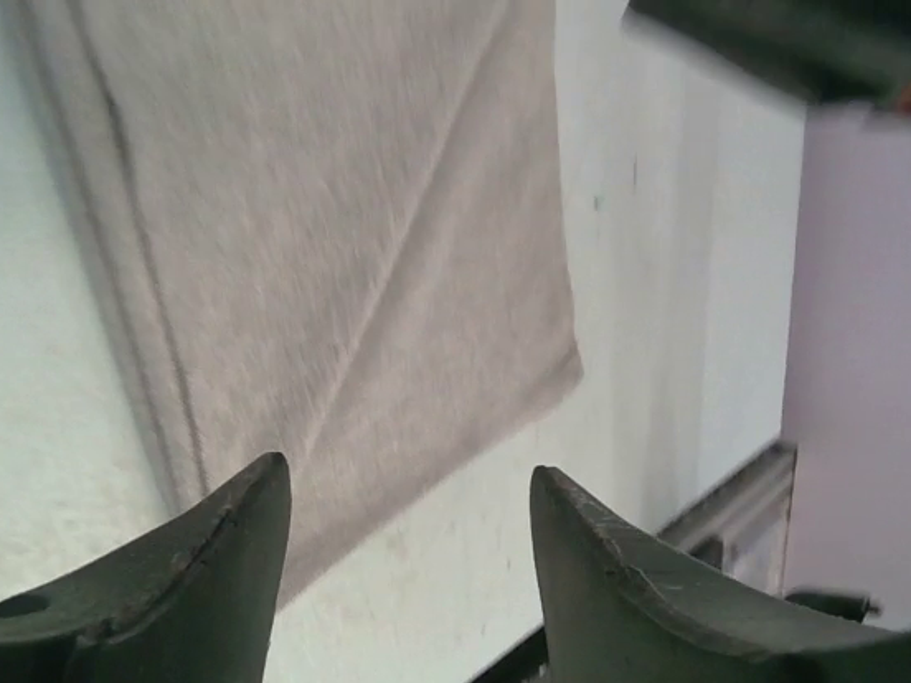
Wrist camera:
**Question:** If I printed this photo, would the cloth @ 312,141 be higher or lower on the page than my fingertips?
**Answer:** Higher

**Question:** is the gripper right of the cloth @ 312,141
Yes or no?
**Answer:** Yes

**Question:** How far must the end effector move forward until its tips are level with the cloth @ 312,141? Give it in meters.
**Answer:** Roughly 0.161 m

